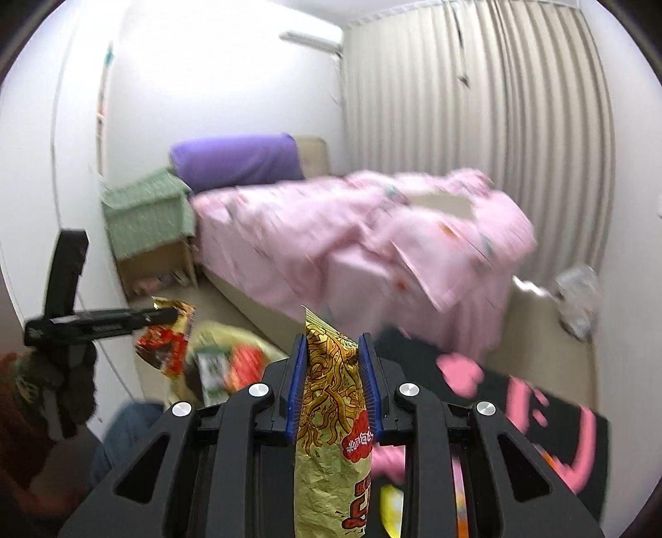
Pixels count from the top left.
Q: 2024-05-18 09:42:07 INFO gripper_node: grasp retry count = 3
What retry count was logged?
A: 3 retries
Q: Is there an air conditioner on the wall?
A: Yes, a white one is mounted high on the back wall.
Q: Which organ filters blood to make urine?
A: The kidney
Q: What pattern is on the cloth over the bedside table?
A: Small light spots on green
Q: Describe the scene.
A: A gripper holds up a shiny snack packet in a bedroom, with another hand-held gripper and a red packet at the left. Behind them is a bed with pink bedding and a purple pillow, next to a green-covered bedside table. Long pale curtains hang along the far side of the room.
Q: Depth reading at the bed @ column 331, row 231?
A: 0.7 m.
